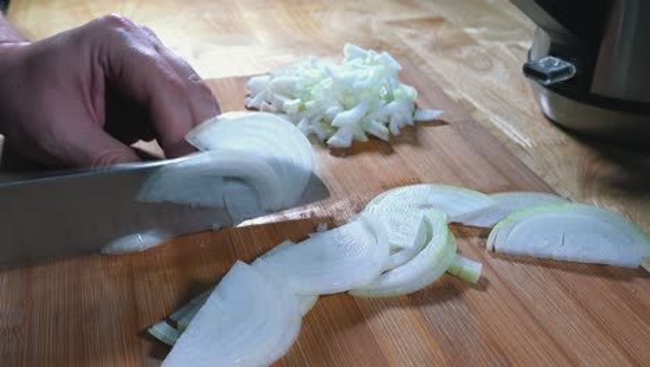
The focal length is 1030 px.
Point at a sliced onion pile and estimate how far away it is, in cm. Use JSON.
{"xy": [340, 98], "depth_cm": 61.6}
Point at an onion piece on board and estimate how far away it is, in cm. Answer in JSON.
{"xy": [334, 259], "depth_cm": 49.0}
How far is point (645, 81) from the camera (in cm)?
56.8
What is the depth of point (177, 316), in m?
0.469
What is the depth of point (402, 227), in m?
0.507
